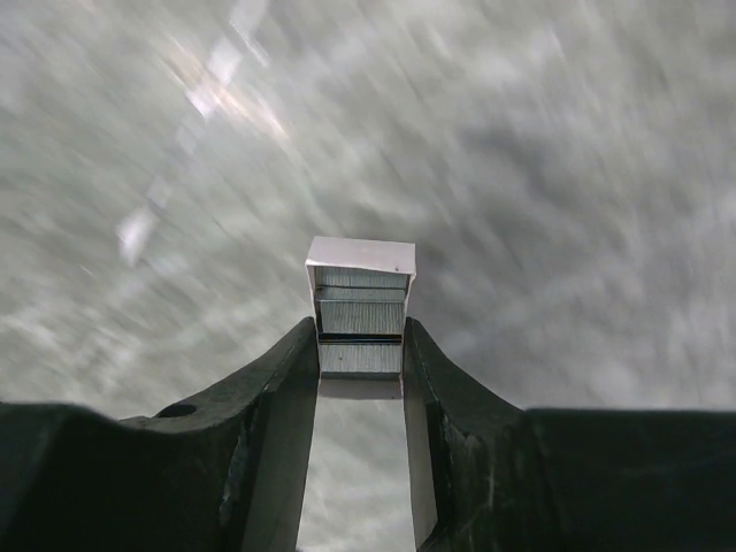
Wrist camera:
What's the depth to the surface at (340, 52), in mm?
about 131 mm
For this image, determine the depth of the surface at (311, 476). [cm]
about 21.0 cm
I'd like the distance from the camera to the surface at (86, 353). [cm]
about 18.7 cm
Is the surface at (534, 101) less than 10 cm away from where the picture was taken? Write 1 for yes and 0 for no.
0
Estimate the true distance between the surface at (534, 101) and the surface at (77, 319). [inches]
about 7.3 in
